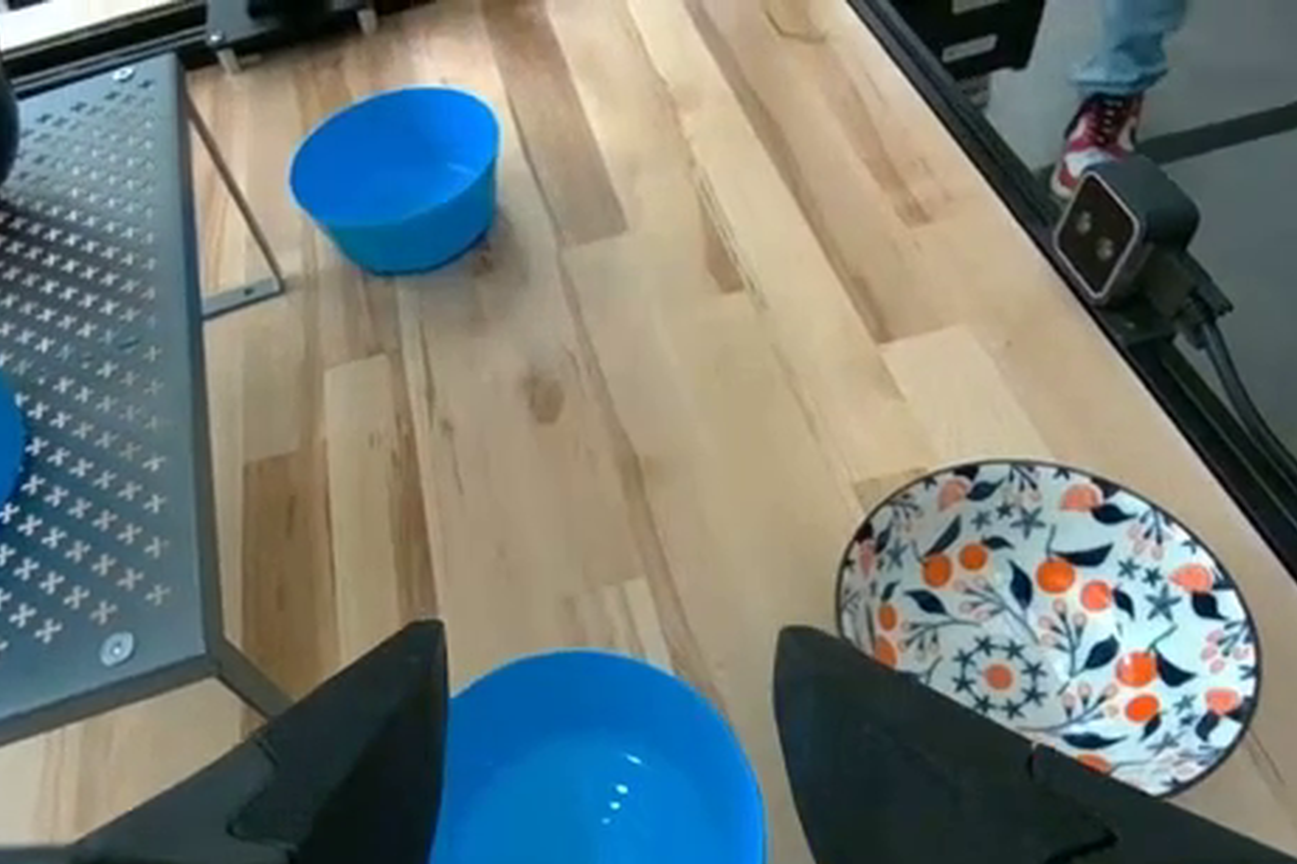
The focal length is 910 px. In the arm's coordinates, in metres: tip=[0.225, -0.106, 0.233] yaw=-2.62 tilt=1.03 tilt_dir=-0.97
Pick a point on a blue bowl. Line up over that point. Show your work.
Blue bowl: at (580, 826)
Spot straight below the gripper: below the image
Gap right in the image ≈ -0.028 m
Gap up in the image ≈ 0.064 m
Image right, in the arm's axes = (cos(yaw), sin(yaw)) = (cos(-2.62), sin(-2.62)) = (-0.867, -0.498)
Image up, in the arm's axes = (-sin(yaw), cos(yaw)) = (0.498, -0.867)
Move = gap right * image right + gap up * image up = -0.028 * (-0.867, -0.498) + 0.064 * (0.498, -0.867) = (0.056, -0.042) m
Goal = tip + move = (0.225, -0.106) + (0.056, -0.042) = (0.281, -0.148) m
Length of the move = sqrt(0.056^2 + (-0.042)^2) = 0.070 m
Lined up already (within 0.02 m)? 0.070 >= 0.02, so no
